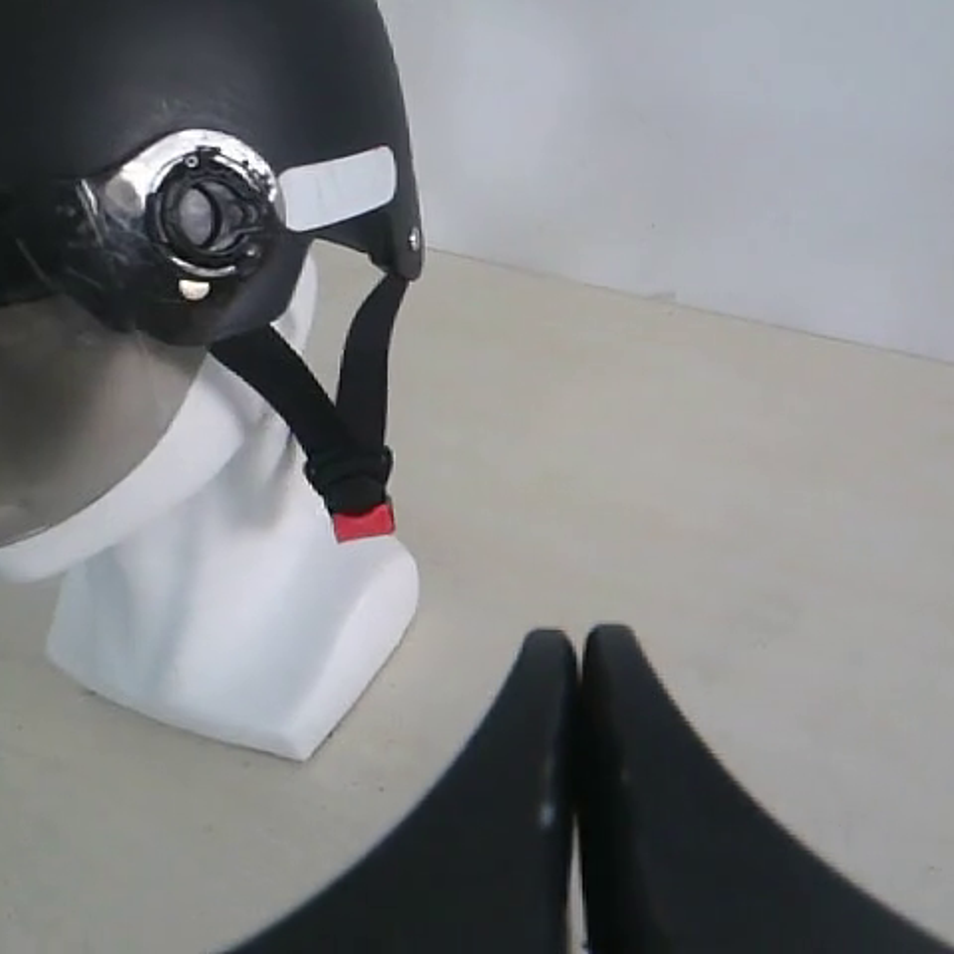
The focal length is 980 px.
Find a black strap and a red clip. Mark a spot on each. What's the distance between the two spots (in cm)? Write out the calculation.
Black strap: at (360, 388), depth ~ 37.4 cm
Red clip: at (364, 523), depth ~ 38.6 cm
Offset in the image plane ~ 5.3 cm
Depth offset = 38.6 - 37.4 = 1.2 cm
Distance = sqrt(offset in the image plane**2 + depth offset**2) = sqrt(5.3**2 + 1.2**2) = 5.4 cm
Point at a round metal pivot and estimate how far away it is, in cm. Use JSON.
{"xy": [195, 209], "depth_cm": 28.3}
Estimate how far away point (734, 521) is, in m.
0.625
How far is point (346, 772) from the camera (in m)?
0.491
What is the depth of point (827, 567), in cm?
59.4
